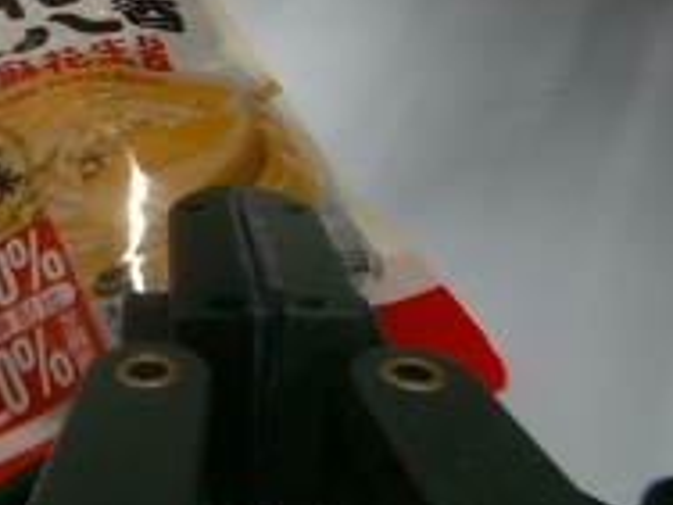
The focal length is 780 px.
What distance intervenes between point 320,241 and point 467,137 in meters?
0.09

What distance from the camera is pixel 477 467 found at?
66 millimetres

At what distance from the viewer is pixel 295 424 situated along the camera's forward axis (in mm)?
83

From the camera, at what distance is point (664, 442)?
148mm

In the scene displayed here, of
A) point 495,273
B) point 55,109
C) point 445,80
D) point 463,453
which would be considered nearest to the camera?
point 463,453

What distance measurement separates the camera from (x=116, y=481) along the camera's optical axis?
58 mm

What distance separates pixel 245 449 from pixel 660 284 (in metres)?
0.11

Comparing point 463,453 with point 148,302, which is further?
point 148,302

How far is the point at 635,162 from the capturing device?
18.7 cm

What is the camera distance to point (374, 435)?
0.231ft

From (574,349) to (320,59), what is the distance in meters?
0.09

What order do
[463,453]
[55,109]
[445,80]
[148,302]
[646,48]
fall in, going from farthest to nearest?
[646,48] > [445,80] > [55,109] > [148,302] > [463,453]

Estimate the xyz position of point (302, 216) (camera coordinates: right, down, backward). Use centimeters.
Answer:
(-0.5, -0.5, -10.6)

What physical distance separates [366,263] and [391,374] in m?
0.06

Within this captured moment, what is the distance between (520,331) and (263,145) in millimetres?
60

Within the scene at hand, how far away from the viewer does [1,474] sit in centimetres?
10.7

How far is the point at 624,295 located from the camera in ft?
0.54

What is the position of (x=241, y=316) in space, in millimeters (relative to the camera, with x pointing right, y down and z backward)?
(-10, 7, -80)

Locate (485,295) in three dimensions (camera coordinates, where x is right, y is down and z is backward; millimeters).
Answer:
(27, 8, -157)

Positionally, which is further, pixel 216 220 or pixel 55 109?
pixel 55 109

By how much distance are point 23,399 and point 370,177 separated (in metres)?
0.09

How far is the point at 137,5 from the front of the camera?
6.28 inches

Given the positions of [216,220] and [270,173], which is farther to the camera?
[270,173]
